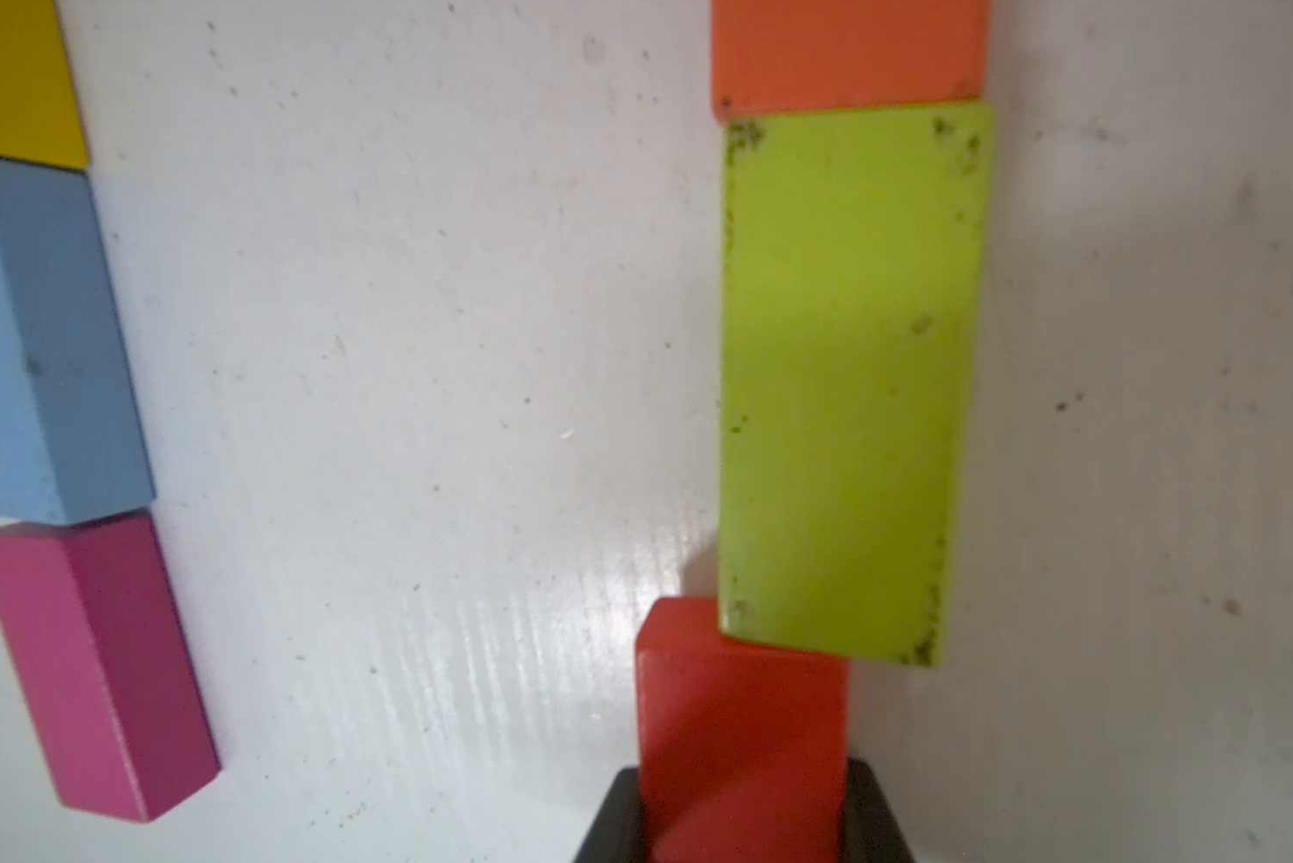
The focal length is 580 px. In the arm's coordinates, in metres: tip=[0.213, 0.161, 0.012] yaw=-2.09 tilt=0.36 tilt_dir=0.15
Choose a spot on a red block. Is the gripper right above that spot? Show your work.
Red block: at (738, 701)
Where the gripper would land: (737, 804)
Gap right in the picture ≈ 0.003 m
Gap up in the picture ≈ 0.023 m
Picture right, in the arm's axes = (cos(yaw), sin(yaw)) = (cos(-2.09), sin(-2.09)) = (-0.496, -0.868)
Picture up, in the arm's axes = (-sin(yaw), cos(yaw)) = (0.868, -0.496)
Move = gap right × picture right + gap up × picture up = 0.003 × (-0.496, -0.868) + 0.023 × (0.868, -0.496) = (0.018, -0.014) m
New position = tip + move = (0.213, 0.161) + (0.018, -0.014) = (0.231, 0.147) m
Distance to move = √(0.018² + (-0.014)²) = 0.023 m
Lined up (within 0.02 m)? 0.023 ≥ 0.02, so no
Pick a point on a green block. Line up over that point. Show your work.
Green block: at (847, 387)
Where the gripper would land: (737, 804)
Gap right in the picture ≈ 0.016 m
Gap up in the picture ≈ 0.063 m
Picture right, in the arm's axes = (cos(yaw), sin(yaw)) = (cos(-2.09), sin(-2.09)) = (-0.496, -0.868)
Picture up, in the arm's axes = (-sin(yaw), cos(yaw)) = (0.868, -0.496)
Move = gap right × picture right + gap up × picture up = 0.016 × (-0.496, -0.868) + 0.063 × (0.868, -0.496) = (0.047, -0.045) m
New position = tip + move = (0.213, 0.161) + (0.047, -0.045) = (0.260, 0.116) m
Distance to move = √(0.047² + (-0.045)²) = 0.065 m
Lined up to begin with (within 0.02 m)? 0.065 ≥ 0.02, so no
